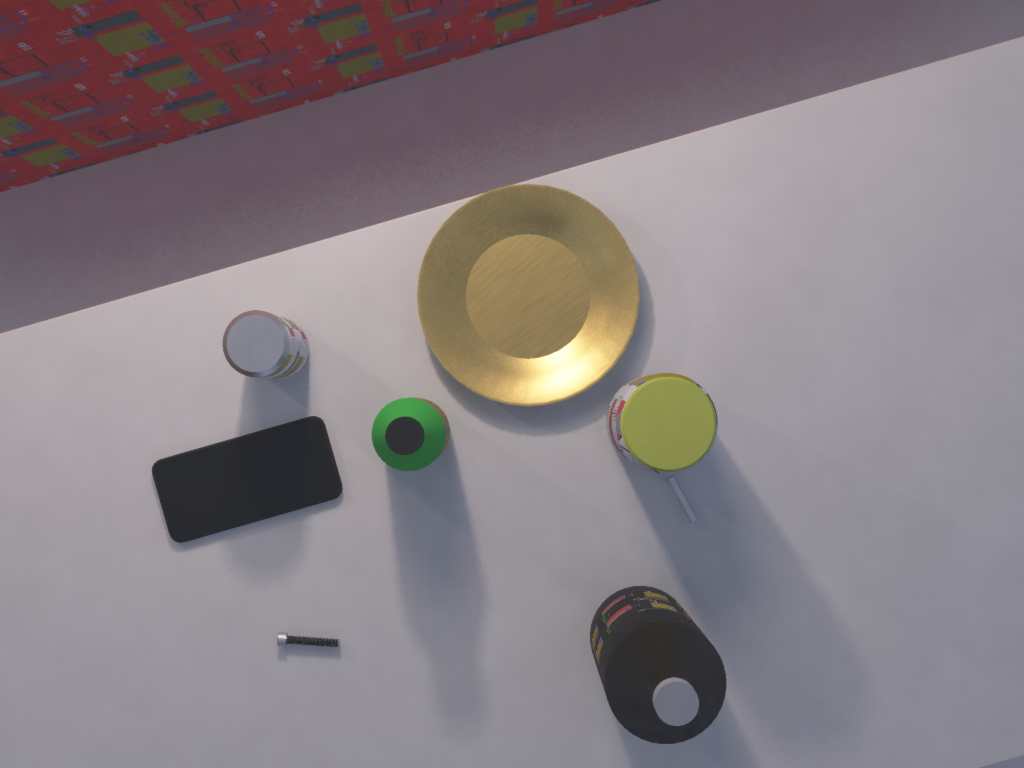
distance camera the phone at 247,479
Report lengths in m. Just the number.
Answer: 1.40
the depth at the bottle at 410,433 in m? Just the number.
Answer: 1.26
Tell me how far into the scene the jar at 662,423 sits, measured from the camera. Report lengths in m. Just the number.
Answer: 1.26
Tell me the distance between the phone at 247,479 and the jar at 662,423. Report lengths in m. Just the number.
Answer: 0.38
